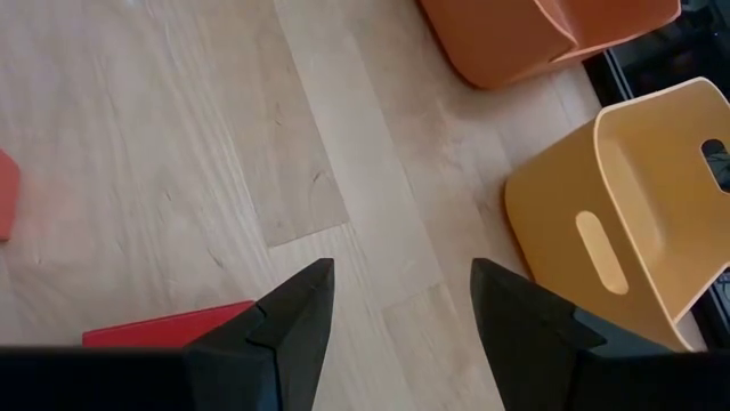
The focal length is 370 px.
To center on the yellow bin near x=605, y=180, the arm must translate right.
Distance from the fingertips to the red bar block near x=8, y=167: one hundred forty-nine millimetres.
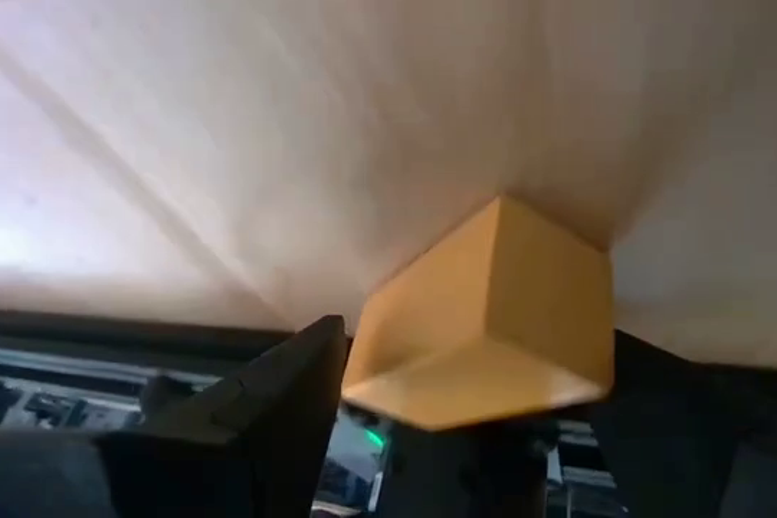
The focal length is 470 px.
Distance from the fingertips to the tan cube: thirty-five millimetres.
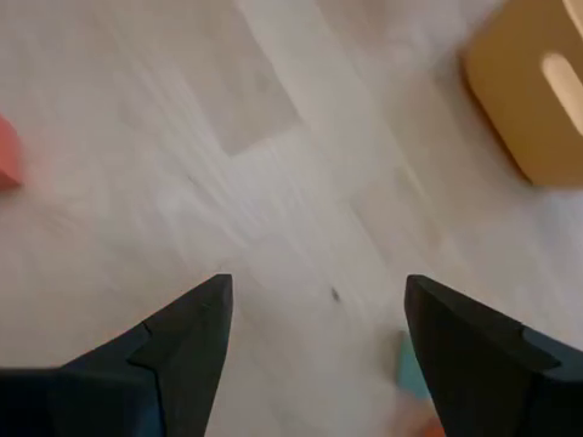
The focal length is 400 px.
Distance from the fingertips to the yellow bin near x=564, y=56: one hundred seventy-six millimetres.
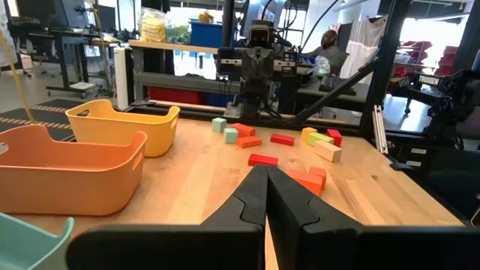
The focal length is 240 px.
Distance from the fingertips to the teal bin near x=32, y=247: two hundred sixty millimetres.
